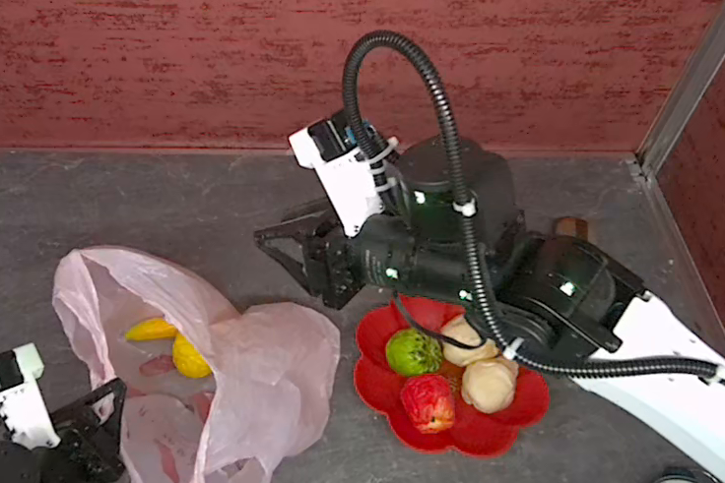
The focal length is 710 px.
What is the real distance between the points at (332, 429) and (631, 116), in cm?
76.2
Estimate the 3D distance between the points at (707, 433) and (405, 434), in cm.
48.6
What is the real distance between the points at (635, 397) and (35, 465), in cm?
41.5
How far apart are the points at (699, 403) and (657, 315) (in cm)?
5.8
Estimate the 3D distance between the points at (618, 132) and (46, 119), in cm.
98.9
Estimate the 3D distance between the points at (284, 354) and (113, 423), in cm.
19.6
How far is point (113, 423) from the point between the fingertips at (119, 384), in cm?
4.7
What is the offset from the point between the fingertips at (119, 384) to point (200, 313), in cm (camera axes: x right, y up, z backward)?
7.4, 6.4, -5.0
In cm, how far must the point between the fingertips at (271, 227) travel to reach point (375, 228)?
11.9
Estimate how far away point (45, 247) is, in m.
1.111
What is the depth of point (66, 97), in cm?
118.9
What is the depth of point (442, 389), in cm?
89.2
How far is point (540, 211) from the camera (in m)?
1.176
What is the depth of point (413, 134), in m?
1.252
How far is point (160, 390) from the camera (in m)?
0.963
